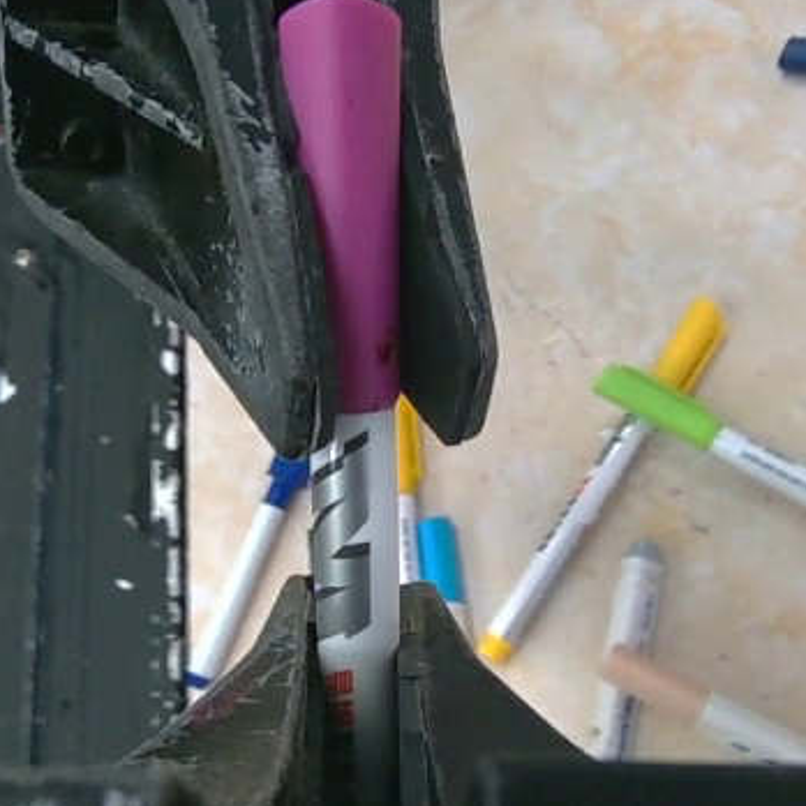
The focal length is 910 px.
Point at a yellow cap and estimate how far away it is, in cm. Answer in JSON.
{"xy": [693, 342], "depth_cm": 30.3}
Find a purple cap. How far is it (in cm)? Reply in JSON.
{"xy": [340, 35], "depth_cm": 8.9}
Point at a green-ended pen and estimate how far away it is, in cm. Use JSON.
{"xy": [622, 386], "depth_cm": 29.3}
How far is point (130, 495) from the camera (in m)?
0.366
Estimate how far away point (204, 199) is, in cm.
10.5
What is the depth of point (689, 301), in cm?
31.9
